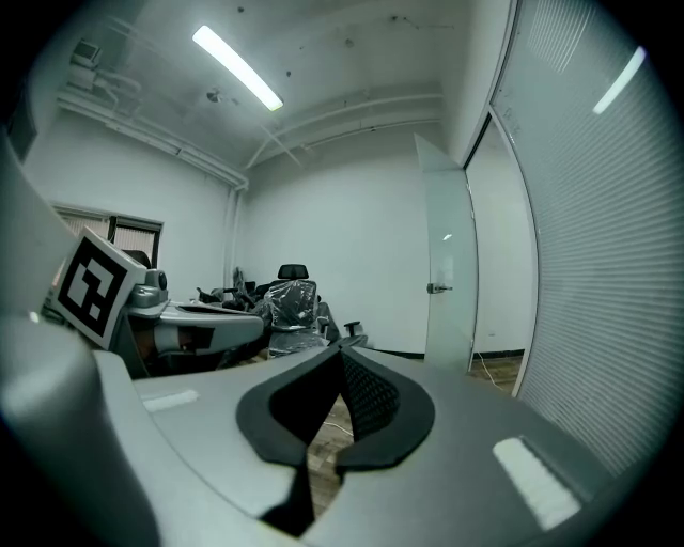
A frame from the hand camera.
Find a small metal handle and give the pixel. <437, 286>
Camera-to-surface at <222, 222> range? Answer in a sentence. It's 2.36m away.
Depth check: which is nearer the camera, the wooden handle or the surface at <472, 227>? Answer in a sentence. This photo doesn't show any wooden handle.
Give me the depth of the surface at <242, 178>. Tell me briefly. Roughly 2.30m.
